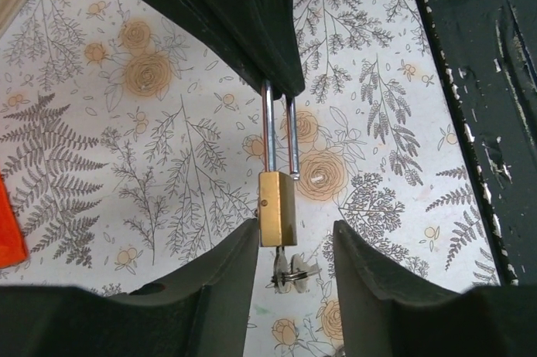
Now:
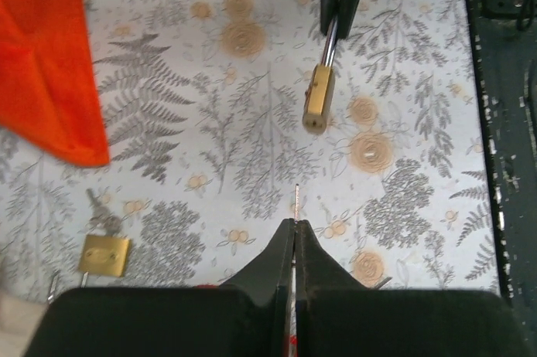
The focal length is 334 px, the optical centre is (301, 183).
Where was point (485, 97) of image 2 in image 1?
[449, 71]
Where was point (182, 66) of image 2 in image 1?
[86, 124]
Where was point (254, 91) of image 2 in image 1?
[170, 134]
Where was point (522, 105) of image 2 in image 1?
[499, 69]
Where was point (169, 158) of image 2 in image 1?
[92, 235]
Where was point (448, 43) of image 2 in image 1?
[390, 14]
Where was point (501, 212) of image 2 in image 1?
[494, 215]
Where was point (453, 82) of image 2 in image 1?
[405, 61]
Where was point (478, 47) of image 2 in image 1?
[429, 9]
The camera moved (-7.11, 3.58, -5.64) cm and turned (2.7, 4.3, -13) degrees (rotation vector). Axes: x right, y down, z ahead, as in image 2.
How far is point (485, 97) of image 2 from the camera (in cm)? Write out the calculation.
Match in image 1: (449, 71)
Lens distortion: small
With the camera's turn undone = (449, 71) rotated by (-2.7, -4.3, 13) degrees = (437, 123)
Parallax in x = 437 - 485 = -48 px
Pixels from centre = 437 - 301 = 136 px
Depth = (focal length · move right - pixels from centre · move ahead) / parallax = (334 · (-7.11) - 136 · (-5.64)) / (-48) = (-2374.74 - (-767.04)) / (-48) = -1607.7 / (-48) = 33.5 cm
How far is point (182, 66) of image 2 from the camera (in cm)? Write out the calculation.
Match in image 1: (86, 124)
Lens distortion: small
With the camera's turn undone = (86, 124) rotated by (-2.7, -4.3, 13) degrees = (70, 86)
Parallax in x = 70 - 182 = -112 px
Pixels from centre = 70 - 301 = -231 px
Depth = (focal length · move right - pixels from centre · move ahead) / parallax = (334 · (-7.11) - (-231) · (-5.64)) / (-112) = (-2374.74 - 1302.84) / (-112) = -3677.58 / (-112) = 32.8 cm
